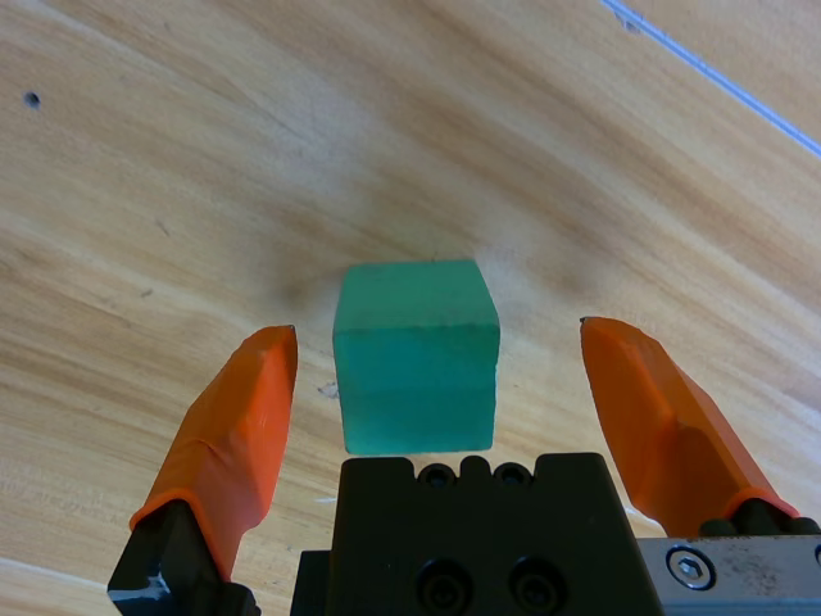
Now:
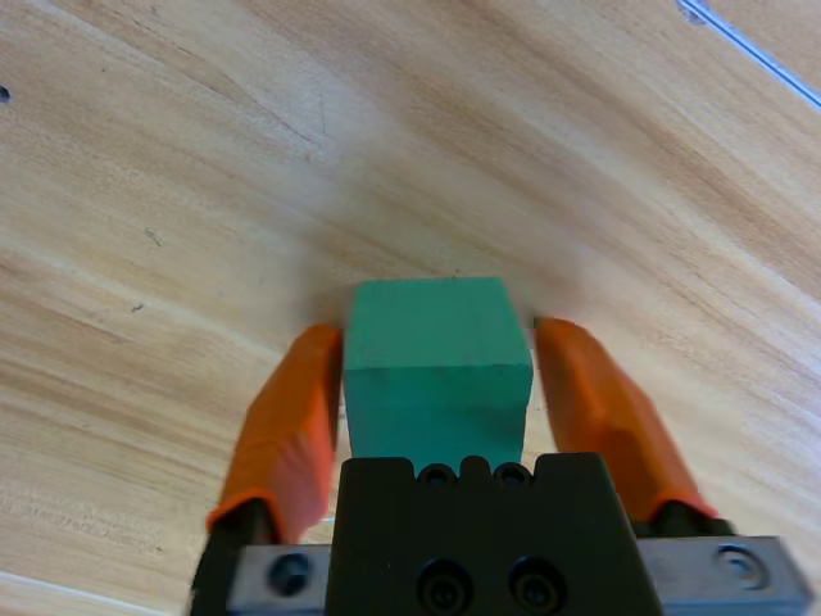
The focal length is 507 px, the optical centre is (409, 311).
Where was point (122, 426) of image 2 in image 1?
[130, 409]
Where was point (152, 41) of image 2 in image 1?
[164, 52]
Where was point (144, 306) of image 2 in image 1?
[153, 291]
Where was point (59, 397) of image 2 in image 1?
[72, 381]
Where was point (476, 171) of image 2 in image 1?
[450, 162]
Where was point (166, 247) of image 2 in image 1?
[174, 236]
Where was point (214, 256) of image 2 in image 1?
[217, 243]
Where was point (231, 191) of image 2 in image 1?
[233, 184]
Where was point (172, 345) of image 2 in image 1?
[178, 329]
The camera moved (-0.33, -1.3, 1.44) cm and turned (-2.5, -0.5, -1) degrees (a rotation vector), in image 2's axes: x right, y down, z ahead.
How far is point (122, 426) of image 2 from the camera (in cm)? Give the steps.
Same point in image 1: (130, 409)
Lens distortion: small
With the camera's turn undone = (130, 409) rotated by (2.5, 0.5, 1) degrees = (136, 381)
Disparity in y = 381 - 426 = -45 px
Pixels from centre = 381 - 311 = 70 px
Depth = (focal length * move down - pixels from centre * move ahead) / disparity = (507 * (-1.3) - 70 * 1.44) / (-45) = (-659.1 - 100.8) / (-45) = -759.9 / (-45) = 16.9 cm
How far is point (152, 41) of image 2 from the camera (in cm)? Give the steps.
Same point in image 1: (164, 52)
Lens distortion: small
With the camera's turn undone = (164, 52) rotated by (2.5, 0.5, 1) degrees = (168, 20)
Disparity in y = 20 - 41 = -21 px
Pixels from centre = 20 - 311 = -291 px
Depth = (focal length * move down - pixels from centre * move ahead) / disparity = (507 * (-1.3) - (-291) * 1.44) / (-21) = (-659.1 - (-419.04)) / (-21) = -240.06 / (-21) = 11.4 cm
